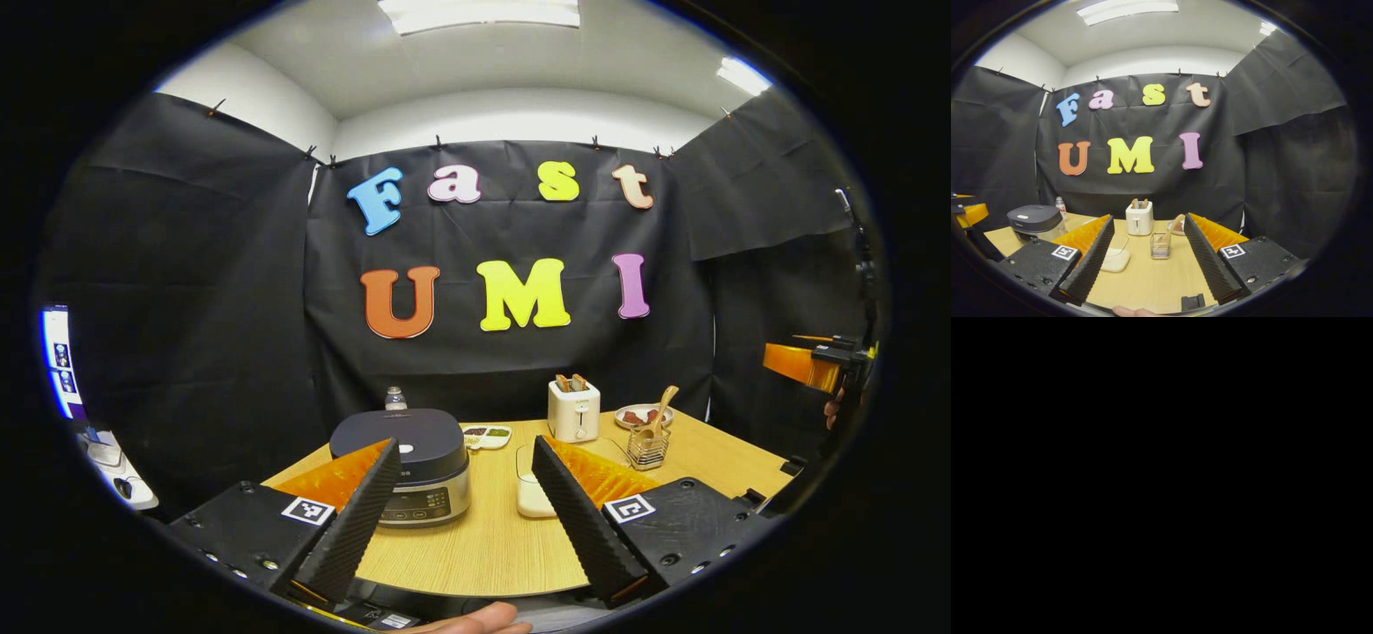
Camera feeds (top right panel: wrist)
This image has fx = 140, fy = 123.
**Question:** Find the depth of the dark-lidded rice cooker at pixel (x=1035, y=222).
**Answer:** 259 millimeters

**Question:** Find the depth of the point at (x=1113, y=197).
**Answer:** 951 millimeters

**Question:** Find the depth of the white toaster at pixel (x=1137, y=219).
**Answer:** 614 millimeters

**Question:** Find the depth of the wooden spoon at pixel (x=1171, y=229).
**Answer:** 464 millimeters

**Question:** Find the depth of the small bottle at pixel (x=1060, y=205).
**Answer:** 658 millimeters

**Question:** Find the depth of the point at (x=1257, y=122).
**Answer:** 769 millimeters

